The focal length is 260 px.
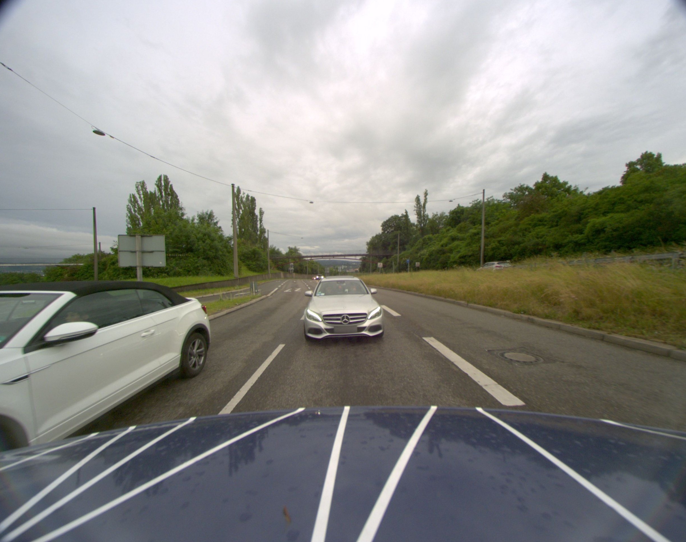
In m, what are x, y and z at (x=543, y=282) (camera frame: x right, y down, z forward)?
(6.60, 0.38, 8.34)

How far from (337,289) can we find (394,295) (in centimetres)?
1079

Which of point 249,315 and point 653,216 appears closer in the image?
point 249,315

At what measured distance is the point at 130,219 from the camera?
72.6 meters

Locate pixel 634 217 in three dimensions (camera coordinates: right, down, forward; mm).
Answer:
(23643, -4313, 20494)

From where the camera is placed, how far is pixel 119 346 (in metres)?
2.70

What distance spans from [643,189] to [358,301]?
33203 mm

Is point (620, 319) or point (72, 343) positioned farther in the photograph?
point (620, 319)

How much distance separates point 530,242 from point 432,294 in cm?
2237

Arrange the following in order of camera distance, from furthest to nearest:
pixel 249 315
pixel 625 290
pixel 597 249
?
pixel 597 249
pixel 249 315
pixel 625 290

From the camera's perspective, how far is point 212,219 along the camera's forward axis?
3797 cm

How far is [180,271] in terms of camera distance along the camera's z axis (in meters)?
29.4

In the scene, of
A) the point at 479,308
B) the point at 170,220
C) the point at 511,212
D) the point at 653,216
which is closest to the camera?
the point at 479,308

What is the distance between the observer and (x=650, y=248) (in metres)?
19.1

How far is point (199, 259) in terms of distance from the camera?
1236 inches

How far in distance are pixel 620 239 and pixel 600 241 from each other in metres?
1.23

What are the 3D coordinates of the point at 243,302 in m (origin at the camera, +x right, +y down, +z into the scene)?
(-5.54, 1.79, 14.44)

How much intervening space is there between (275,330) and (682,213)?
88.3ft

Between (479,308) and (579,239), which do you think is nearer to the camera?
(479,308)

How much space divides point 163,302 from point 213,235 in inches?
1258

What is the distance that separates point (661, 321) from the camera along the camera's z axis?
16.2 feet

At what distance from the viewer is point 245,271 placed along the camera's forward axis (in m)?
45.4

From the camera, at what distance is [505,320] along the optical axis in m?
7.93
